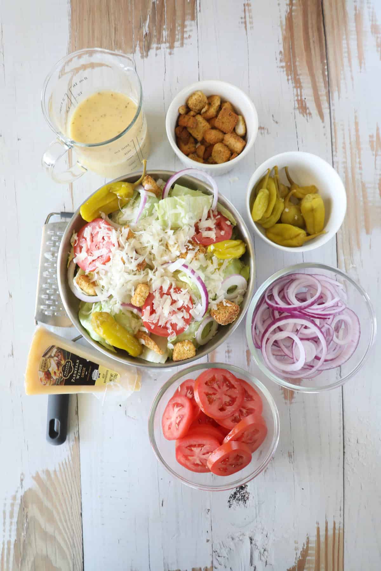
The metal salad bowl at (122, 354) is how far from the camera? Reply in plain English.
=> The distance between the lens and the metal salad bowl at (122, 354) is 0.696 m.
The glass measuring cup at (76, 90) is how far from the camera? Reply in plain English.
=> The distance between the lens and the glass measuring cup at (76, 90) is 0.723 m.
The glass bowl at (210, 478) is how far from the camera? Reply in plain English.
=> The distance between the lens and the glass bowl at (210, 478) is 0.727 m.
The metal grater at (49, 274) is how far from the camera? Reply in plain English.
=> The distance between the lens and the metal grater at (49, 274) is 0.756 m.
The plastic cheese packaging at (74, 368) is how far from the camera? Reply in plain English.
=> The distance between the lens and the plastic cheese packaging at (74, 368) is 0.732 m.
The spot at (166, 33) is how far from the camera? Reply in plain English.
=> The distance between the lens and the spot at (166, 33) is 0.787 m.
